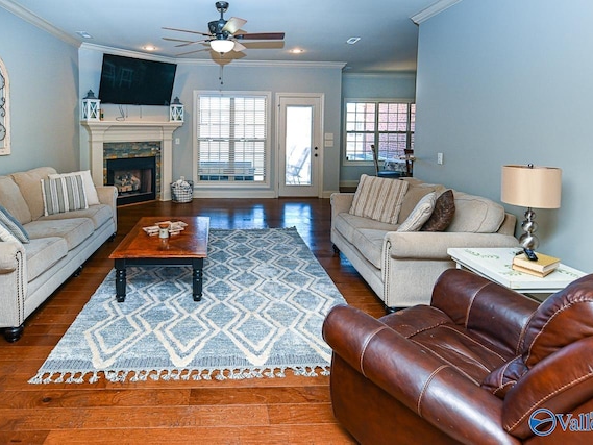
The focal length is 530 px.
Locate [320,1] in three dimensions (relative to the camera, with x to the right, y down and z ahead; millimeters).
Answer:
(245, -2256, 5363)

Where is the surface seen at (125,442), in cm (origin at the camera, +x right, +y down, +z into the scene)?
(-75, 96, 230)

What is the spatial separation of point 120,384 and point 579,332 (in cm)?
233

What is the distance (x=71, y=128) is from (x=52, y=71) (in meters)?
1.06

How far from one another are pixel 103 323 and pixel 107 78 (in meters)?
6.15

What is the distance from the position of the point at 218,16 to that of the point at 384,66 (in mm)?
5151

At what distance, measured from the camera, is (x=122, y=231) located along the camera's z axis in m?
7.04

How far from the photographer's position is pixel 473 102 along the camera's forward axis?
4795mm

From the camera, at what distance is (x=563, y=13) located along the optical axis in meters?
3.49

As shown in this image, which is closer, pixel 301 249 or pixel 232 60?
pixel 301 249

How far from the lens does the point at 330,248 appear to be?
6199 mm

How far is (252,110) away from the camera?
33.9 feet

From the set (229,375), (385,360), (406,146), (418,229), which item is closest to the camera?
(385,360)

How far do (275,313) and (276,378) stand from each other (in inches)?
39.8

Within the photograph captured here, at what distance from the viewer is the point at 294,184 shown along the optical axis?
419 inches

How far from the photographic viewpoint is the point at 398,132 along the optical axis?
39.9 ft

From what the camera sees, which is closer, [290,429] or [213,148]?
[290,429]

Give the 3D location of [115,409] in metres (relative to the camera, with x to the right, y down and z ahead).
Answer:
(-0.89, 0.92, 2.59)

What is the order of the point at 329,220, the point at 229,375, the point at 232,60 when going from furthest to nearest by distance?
1. the point at 232,60
2. the point at 329,220
3. the point at 229,375

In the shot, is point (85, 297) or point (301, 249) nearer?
point (85, 297)

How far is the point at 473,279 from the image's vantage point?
2.61 meters

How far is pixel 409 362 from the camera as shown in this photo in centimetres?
182

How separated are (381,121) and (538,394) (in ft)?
36.4
